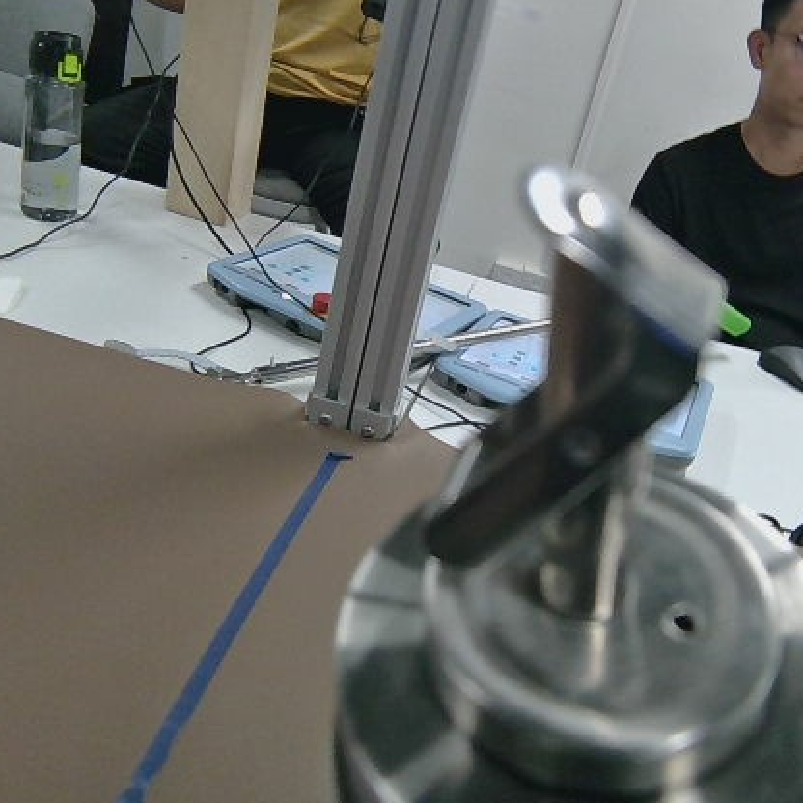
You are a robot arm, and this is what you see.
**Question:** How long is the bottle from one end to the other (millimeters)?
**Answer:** 240 millimetres

